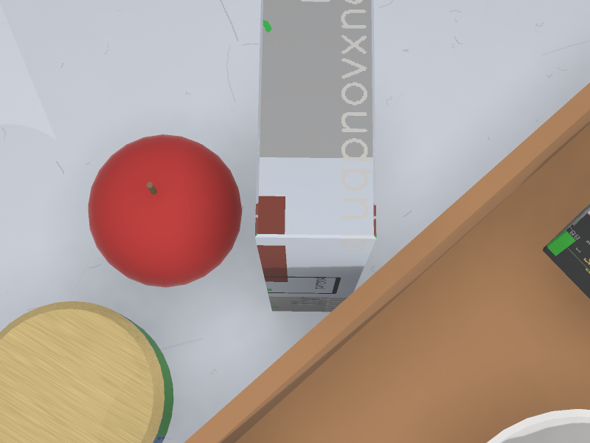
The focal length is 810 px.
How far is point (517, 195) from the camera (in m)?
0.402
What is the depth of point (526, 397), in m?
0.378
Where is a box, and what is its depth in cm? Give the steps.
Position in the image: (315, 150)
Edge pixels: (257, 155), (375, 155)
Size in the image = 375 - 257 = 118 px
Physical size ~ 3.5 cm
Depth = focal length * physical size / size in the image = 810 * 3.5 / 118 = 24.0 cm
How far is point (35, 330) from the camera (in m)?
0.354
